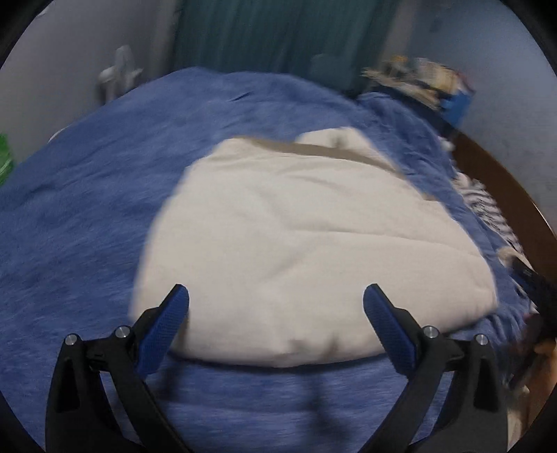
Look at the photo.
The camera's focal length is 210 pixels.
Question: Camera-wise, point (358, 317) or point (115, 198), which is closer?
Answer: point (358, 317)

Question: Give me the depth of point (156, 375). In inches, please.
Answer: Point (156, 375) sits about 4.5 inches away.

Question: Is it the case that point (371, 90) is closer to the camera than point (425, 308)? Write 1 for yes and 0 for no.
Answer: 0

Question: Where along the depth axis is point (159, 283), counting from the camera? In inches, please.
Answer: That's 4.8 inches.

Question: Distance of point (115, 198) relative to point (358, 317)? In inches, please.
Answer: Looks like 11.4 inches.

